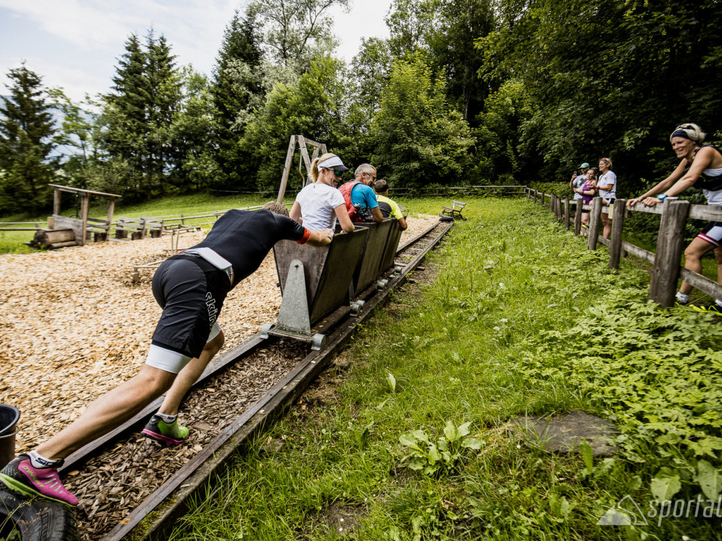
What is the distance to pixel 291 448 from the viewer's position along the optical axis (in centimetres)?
259

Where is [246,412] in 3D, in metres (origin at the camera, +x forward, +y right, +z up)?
(2.71, -0.93, -1.16)

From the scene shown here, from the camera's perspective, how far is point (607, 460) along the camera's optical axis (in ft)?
5.53

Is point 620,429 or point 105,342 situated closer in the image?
point 620,429

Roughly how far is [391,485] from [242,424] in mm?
1216

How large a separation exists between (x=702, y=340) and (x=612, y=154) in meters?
10.4

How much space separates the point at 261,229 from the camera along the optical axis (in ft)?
8.21

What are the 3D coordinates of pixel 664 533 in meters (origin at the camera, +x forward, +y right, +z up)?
(1.35, 1.33, -1.15)

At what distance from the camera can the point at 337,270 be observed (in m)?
4.00

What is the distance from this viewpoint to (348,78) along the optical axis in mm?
31413

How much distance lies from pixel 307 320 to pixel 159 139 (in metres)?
40.0

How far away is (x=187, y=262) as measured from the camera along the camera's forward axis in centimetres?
218

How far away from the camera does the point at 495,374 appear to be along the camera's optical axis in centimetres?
284

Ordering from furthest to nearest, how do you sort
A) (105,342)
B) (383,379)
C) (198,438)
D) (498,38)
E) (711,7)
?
(498,38) → (711,7) → (105,342) → (383,379) → (198,438)

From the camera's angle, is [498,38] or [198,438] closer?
[198,438]

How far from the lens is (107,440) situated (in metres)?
2.45

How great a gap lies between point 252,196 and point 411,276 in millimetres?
29618

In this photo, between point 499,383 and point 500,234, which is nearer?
point 499,383

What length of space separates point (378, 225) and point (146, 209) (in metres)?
36.1

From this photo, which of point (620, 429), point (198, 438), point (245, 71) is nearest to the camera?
point (620, 429)

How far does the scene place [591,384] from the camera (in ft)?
7.59

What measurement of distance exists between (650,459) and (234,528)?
237cm

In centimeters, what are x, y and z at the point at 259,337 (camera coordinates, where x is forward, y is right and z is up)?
(396, -119, -80)
